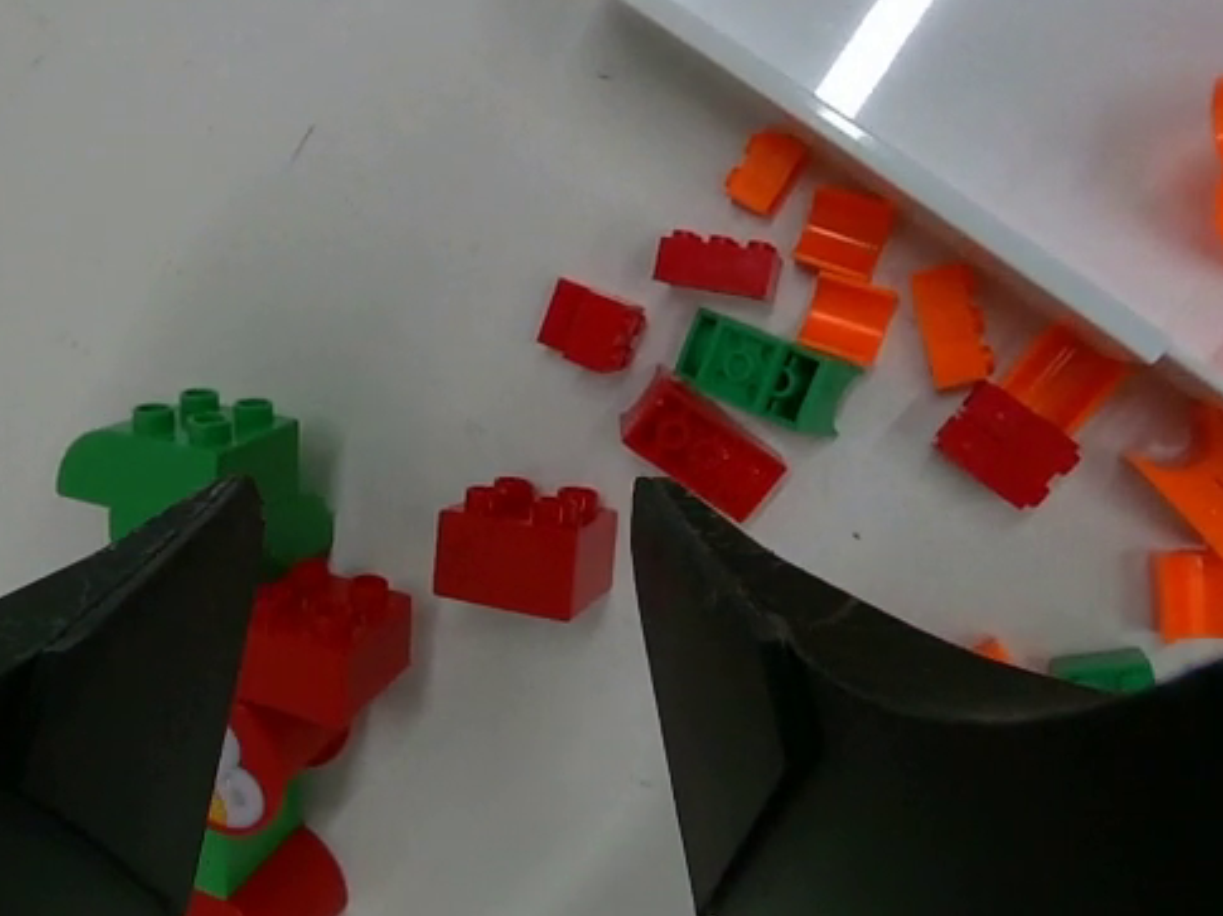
[request] How long is the green lego at (730, 362) in reality? In metres, please. Leave out the unit.
[reply] 0.034
[request] I need the width of the green lego at (730, 362). In metres, please. Leave out the unit.
[reply] 0.016
[request] What's the length of the vector from the green lego at (730, 362) to the green brick at (147, 463)? In metres, please. Leave out the unit.
[reply] 0.127
[request] Checking: how far is the green brick at (147, 463) from my camera right now? In metres, please. Leave out the unit.
[reply] 0.218
